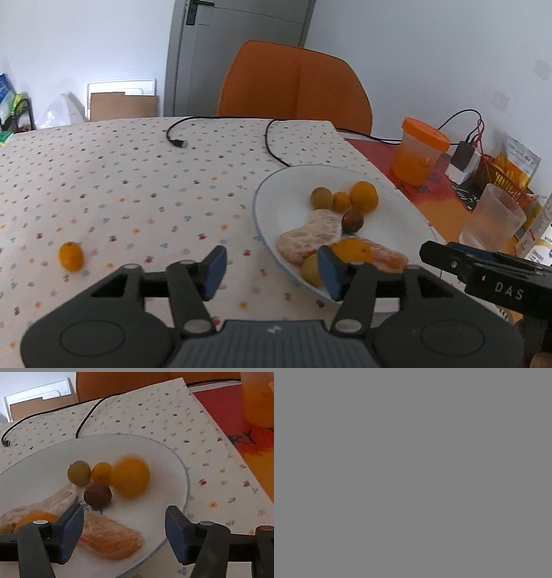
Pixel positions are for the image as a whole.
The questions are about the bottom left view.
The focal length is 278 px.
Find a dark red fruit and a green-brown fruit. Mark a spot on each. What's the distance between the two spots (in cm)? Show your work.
Dark red fruit: pixel (97, 495), depth ≈ 24.7 cm
Green-brown fruit: pixel (78, 473), depth ≈ 28.5 cm
Gap in the image plane ≈ 2.8 cm
Depth gap = 28.5 - 24.7 = 3.8 cm
Total distance = √(gap in the image plane² + depth gap²) = √(2.8² + 3.8²) = 4.7 cm
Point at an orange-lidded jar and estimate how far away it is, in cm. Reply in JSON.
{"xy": [268, 381], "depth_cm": 29.9}
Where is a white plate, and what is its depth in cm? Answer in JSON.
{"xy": [26, 477], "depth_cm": 29.5}
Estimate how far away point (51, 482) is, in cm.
30.0
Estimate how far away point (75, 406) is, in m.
0.54
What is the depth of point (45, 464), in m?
0.31
